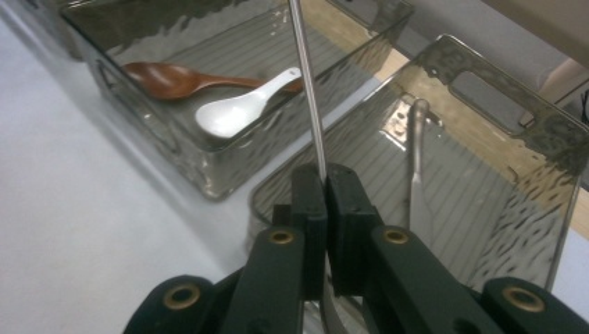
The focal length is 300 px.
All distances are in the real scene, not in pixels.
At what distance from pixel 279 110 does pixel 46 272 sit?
0.179 m

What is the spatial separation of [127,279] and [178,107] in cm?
14.3

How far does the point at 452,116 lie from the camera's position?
12.78 inches

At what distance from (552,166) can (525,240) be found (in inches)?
3.93

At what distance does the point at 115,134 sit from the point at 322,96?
0.172 meters

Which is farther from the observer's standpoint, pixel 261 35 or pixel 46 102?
pixel 261 35

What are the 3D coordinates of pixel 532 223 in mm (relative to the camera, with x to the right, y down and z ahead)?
(181, 43, 227)

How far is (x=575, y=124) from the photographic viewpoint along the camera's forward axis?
0.260 meters

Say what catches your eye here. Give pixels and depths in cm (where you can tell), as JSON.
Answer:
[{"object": "thin metal rod", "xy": [306, 84]}, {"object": "glossy white spoon", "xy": [239, 107], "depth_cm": 26.2}, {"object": "flat metal utensil", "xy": [417, 173], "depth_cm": 28.1}, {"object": "brown wooden spoon", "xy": [167, 78], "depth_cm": 25.5}]

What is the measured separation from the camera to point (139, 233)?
21.1cm

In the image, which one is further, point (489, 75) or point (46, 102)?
point (489, 75)

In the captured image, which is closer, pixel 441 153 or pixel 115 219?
pixel 115 219

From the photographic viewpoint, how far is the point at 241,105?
264mm

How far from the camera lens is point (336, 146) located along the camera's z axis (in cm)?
24.8

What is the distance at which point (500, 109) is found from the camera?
0.953ft

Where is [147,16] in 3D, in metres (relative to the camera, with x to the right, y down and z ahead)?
(-0.120, -0.124, 0.247)

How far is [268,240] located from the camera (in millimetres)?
68

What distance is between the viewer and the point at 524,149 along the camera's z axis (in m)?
0.296
